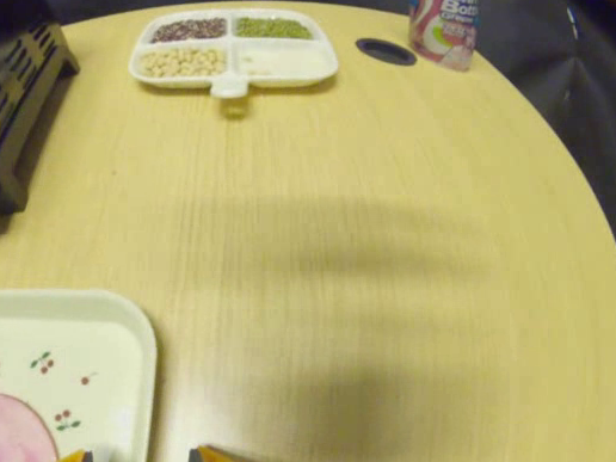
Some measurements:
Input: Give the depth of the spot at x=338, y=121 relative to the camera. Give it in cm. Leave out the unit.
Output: 23.4
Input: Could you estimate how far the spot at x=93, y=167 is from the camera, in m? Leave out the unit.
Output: 0.198
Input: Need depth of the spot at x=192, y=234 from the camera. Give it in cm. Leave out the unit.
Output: 17.6
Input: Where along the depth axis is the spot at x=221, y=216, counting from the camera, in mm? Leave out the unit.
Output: 184
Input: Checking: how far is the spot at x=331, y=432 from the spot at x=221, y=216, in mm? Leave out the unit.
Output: 121
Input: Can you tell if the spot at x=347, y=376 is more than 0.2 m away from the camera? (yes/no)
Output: no
